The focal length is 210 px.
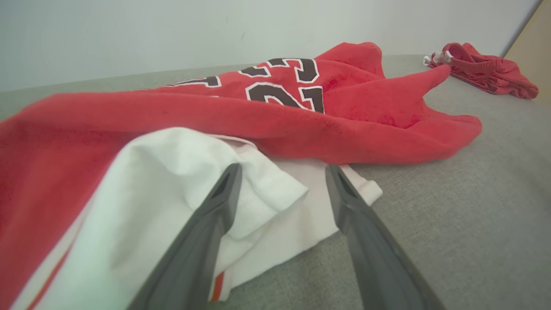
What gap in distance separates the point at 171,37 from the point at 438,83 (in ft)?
1.57

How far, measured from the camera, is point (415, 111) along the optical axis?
0.20 metres

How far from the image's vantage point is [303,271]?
0.381 ft

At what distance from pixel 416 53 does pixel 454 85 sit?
0.48 metres

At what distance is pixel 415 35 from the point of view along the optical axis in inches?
26.15

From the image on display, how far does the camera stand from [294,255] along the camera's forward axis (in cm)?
12.1

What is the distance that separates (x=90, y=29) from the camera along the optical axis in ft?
1.20

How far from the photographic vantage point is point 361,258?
0.07m

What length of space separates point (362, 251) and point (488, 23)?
3.992 feet

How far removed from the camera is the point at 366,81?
0.23 meters

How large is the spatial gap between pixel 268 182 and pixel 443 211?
0.14m

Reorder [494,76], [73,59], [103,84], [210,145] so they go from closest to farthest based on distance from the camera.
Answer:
[210,145], [103,84], [494,76], [73,59]

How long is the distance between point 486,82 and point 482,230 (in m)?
0.34

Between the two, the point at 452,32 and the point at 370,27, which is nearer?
the point at 370,27

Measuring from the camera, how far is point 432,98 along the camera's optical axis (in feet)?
0.96

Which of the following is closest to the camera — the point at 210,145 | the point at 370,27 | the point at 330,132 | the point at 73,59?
the point at 210,145

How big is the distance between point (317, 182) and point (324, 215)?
2.7cm

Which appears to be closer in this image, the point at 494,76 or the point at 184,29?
the point at 494,76

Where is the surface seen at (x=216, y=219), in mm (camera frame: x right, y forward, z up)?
(-22, 76, -20)

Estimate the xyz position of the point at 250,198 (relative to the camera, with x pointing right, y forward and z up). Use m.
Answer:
(-0.013, 0.108, -0.018)

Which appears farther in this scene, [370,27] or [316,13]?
[370,27]

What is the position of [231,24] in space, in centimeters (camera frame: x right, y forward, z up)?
(-9.6, 45.5, 31.1)

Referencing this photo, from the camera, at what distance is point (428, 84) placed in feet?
0.67
